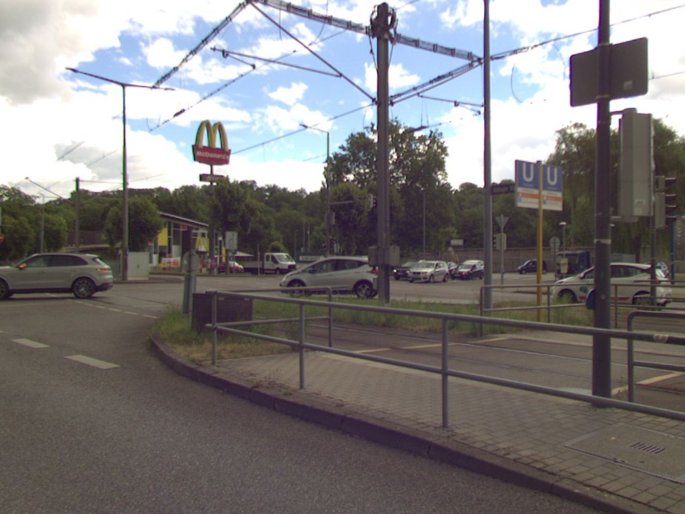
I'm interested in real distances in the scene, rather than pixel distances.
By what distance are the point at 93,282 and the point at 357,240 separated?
47.6 m

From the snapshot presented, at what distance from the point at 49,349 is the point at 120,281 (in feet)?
46.1

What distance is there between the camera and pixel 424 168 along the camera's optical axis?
6685cm

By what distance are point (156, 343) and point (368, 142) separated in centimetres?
6029

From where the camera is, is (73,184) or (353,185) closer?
(73,184)

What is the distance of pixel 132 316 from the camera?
17.2 m

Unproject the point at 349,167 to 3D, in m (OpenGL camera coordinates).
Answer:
(0.74, 9.48, -70.78)

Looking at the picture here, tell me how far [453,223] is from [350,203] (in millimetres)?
15447

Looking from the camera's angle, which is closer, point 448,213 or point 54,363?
point 54,363

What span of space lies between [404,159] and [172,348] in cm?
6282

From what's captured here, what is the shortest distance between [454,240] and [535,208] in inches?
2617

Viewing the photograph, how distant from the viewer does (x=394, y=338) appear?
38.1 ft

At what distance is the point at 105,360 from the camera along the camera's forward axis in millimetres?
9712

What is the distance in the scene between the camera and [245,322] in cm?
1053

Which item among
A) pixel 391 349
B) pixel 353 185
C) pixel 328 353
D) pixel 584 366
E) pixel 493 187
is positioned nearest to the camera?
pixel 584 366

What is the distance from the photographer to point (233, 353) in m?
9.29

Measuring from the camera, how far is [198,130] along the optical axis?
214ft

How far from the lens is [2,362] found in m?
9.79

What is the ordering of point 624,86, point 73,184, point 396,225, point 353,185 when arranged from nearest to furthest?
1. point 624,86
2. point 73,184
3. point 396,225
4. point 353,185

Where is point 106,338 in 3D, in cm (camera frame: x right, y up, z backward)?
(-452, -151, -1259)

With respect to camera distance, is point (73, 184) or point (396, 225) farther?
point (396, 225)

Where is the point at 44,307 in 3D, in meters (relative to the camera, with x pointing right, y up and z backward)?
(-9.59, -1.59, -21.26)

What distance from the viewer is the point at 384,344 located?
1080cm
